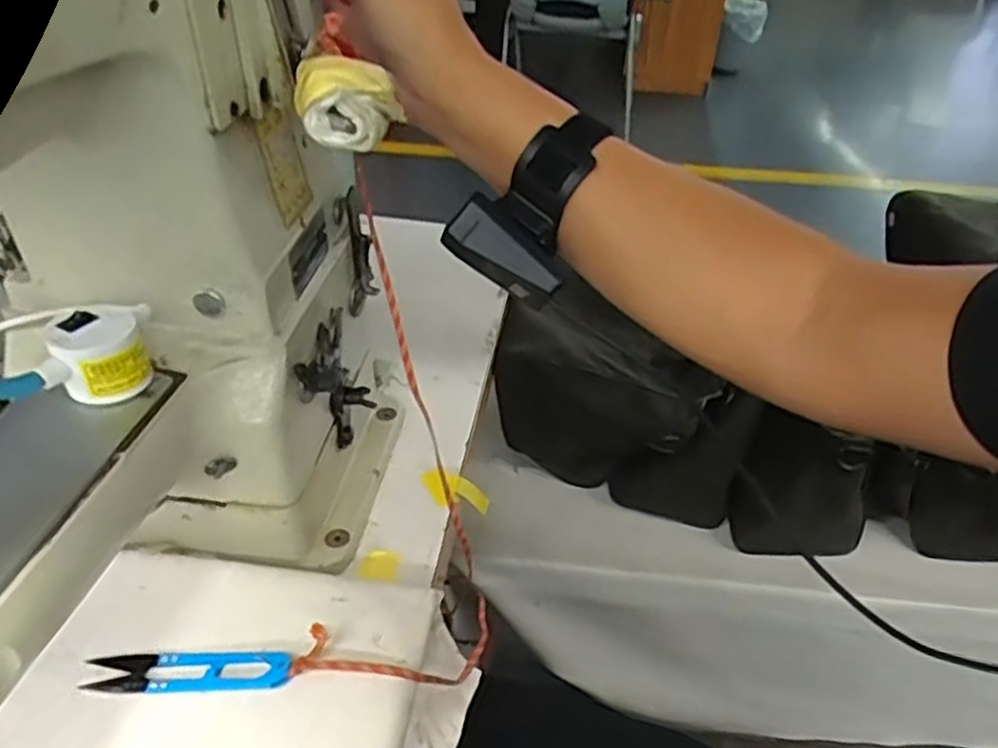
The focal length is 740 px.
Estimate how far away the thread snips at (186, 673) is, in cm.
37.9
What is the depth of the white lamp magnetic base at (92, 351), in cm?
33.0
